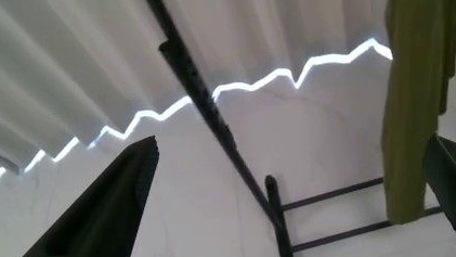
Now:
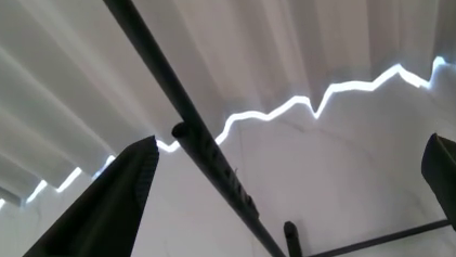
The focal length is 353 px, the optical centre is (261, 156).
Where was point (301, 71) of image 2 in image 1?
[282, 43]
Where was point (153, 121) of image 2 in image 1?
[147, 94]
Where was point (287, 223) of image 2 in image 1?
[268, 177]
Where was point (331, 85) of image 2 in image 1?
[311, 58]
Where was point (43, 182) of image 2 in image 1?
[42, 152]
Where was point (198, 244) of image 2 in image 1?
[187, 200]
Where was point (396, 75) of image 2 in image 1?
[371, 48]
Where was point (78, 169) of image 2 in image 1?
[75, 139]
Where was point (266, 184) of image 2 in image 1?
[250, 146]
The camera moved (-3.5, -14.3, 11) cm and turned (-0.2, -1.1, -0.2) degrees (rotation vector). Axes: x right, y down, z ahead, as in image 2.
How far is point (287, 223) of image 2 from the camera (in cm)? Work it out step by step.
Match in image 1: (268, 177)
Lens distortion: small
Corrected for the turn = (268, 177) rotated by (0.2, 1.1, 0.2) degrees = (275, 176)
Shift in y = 176 - 223 = -47 px
Pixels from centre = 176 - 156 = 20 px
Depth = (focal length · move down - pixels from centre · move ahead) / shift = (353 · (-14.3) - 20 · 11) / (-47) = (-5047.9 - 220) / (-47) = -5267.9 / (-47) = 112.1 cm
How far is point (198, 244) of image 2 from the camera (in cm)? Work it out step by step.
Match in image 1: (187, 200)
Lens distortion: small
Corrected for the turn = (187, 200) rotated by (0.2, 1.1, 0.2) degrees = (194, 198)
Shift in y = 198 - 244 = -46 px
Pixels from centre = 198 - 156 = 42 px
Depth = (focal length · move down - pixels from centre · move ahead) / shift = (353 · (-14.3) - 42 · 11) / (-46) = (-5047.9 - 462) / (-46) = -5509.9 / (-46) = 119.8 cm
